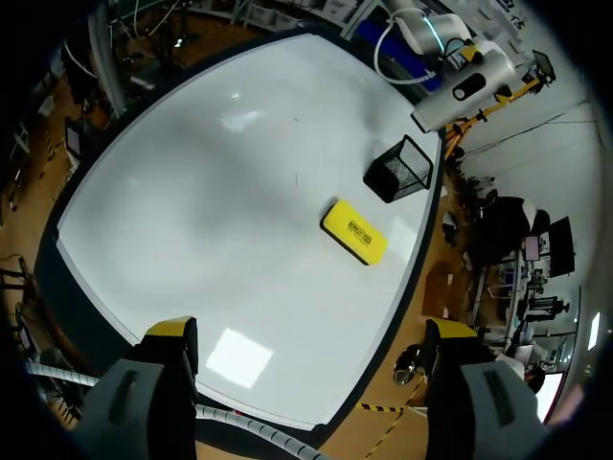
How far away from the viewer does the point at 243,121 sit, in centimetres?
Around 28.6 centimetres.
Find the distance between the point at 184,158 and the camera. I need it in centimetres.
Around 24.1 centimetres.
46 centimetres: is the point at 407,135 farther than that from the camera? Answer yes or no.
No.
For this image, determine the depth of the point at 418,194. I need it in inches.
Around 16.2 inches.
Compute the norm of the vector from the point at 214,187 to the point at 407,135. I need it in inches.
Around 12.4 inches.
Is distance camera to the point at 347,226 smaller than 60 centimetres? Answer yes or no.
Yes.
